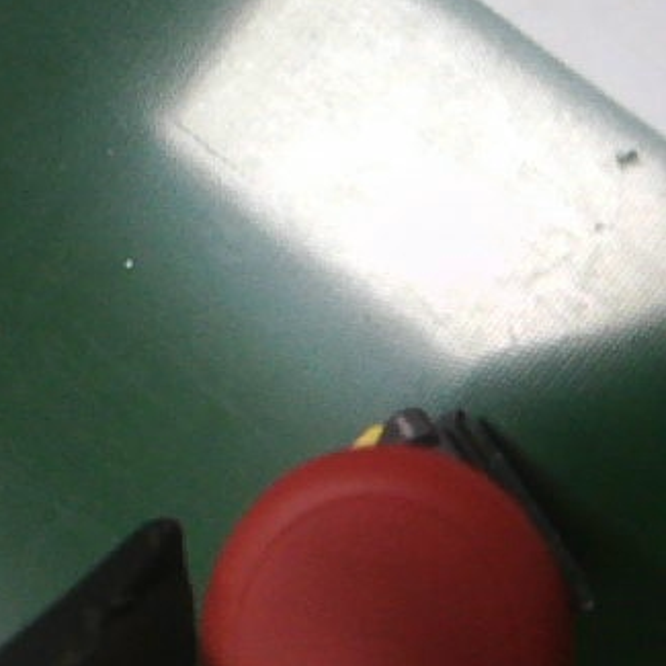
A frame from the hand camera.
the red pushbutton at pixel 386,613 left-right offset: Left 7 mm.
depth to the red pushbutton at pixel 386,613: 97 mm.
